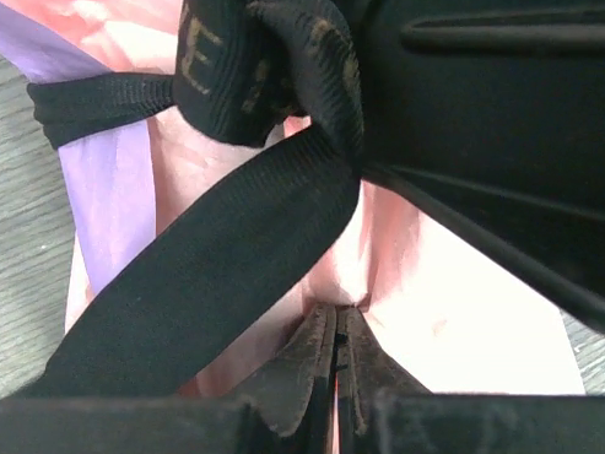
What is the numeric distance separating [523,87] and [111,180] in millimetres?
106

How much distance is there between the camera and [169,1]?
0.464 feet

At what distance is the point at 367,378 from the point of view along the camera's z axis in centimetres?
9.0

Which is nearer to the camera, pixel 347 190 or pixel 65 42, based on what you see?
pixel 347 190

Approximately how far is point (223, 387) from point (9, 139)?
0.085 metres

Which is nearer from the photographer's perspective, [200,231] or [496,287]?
[200,231]

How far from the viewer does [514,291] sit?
14.8 cm

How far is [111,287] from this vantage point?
0.414ft

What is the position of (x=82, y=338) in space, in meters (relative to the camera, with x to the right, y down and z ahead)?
(-0.053, 0.027, 0.131)

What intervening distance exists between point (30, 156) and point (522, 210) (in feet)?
0.409

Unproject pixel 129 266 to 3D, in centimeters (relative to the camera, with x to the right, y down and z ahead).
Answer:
(-3.9, 0.9, 12.4)

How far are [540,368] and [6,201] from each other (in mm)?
159

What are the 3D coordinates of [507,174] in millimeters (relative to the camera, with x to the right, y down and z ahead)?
(27, -7, 67)

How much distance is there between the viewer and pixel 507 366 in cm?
15.4

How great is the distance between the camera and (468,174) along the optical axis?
0.074 m

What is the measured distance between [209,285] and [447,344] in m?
0.071

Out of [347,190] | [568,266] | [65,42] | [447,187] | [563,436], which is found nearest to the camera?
[563,436]

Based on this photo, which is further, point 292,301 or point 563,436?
point 292,301

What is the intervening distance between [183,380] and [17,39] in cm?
9.0

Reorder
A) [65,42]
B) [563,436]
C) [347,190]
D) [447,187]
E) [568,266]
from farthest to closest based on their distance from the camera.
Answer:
[65,42] > [347,190] > [447,187] > [568,266] > [563,436]

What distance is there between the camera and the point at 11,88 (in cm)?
14.0

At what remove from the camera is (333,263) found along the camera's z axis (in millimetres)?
140

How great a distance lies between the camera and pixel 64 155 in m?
0.138
